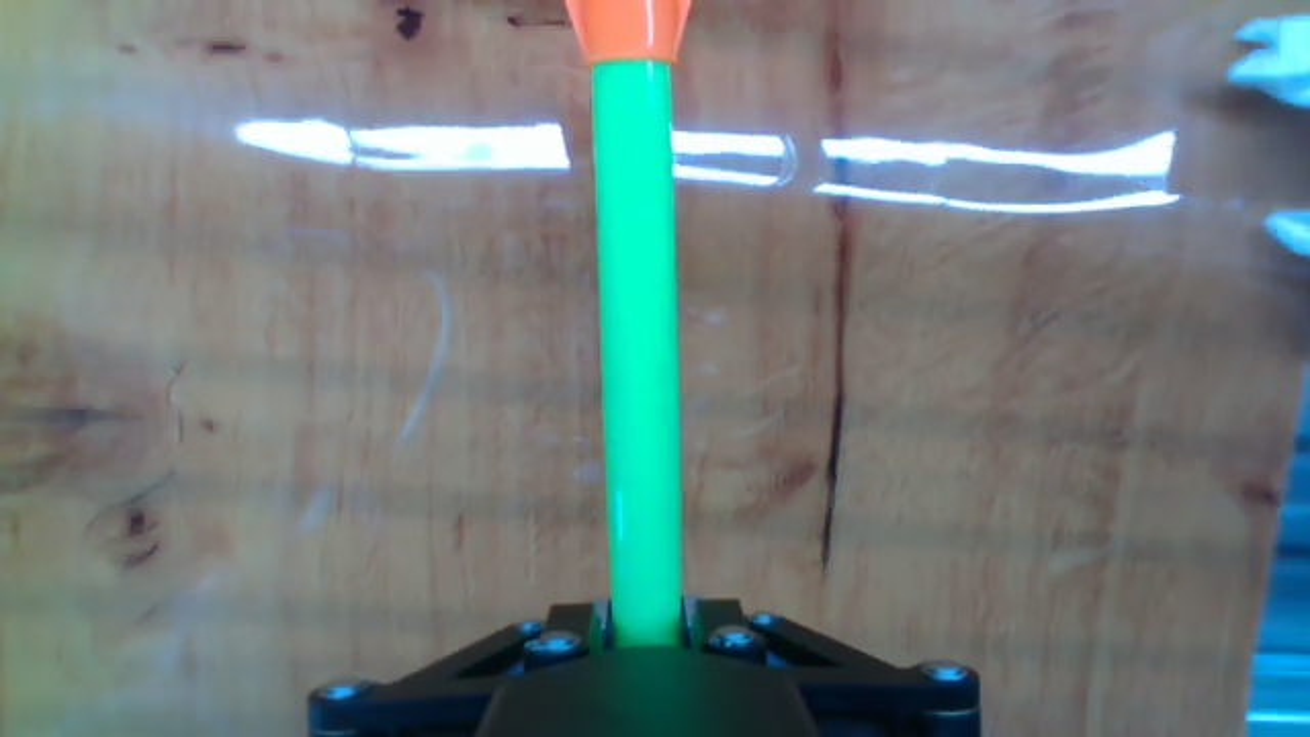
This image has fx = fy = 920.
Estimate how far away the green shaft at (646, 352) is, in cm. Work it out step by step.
True size ≈ 1.1 cm
Endpoints: (602, 354), (676, 352)
Apparent size = √((676 - 602)² + (354 - 352)²) = 74 px
Depth = focal length × true size / apparent size = 920 × 1.1 / 74 = 13.7 cm
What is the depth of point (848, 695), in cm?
11.8
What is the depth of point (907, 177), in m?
0.306
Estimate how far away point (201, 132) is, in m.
0.285
